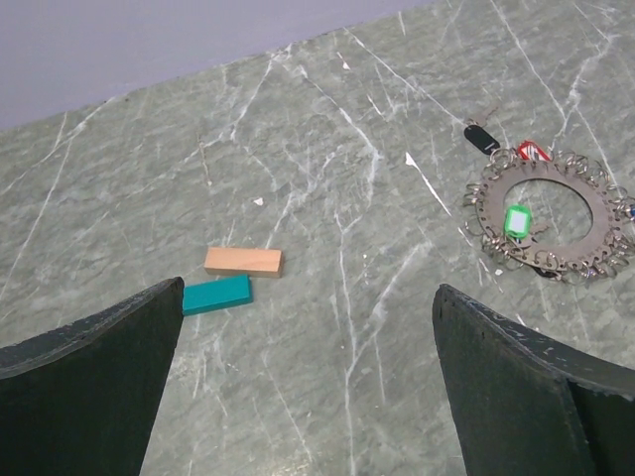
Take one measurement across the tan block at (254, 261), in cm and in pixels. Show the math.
Physical size ≈ 7.7 cm
Edges: (205, 260), (282, 263)
Apparent size = √((282 − 205)² + (263 − 260)²) = 77 px
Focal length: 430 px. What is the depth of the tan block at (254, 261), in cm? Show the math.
Depth = focal length × physical size / apparent size = 430 × 7.7 / 77 = 43.0 cm
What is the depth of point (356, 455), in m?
0.333
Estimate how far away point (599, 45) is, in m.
0.576
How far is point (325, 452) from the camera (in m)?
0.336
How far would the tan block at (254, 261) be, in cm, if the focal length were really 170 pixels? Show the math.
Depth = focal length × physical size / apparent size = 170 × 7.7 / 77 = 17.0 cm
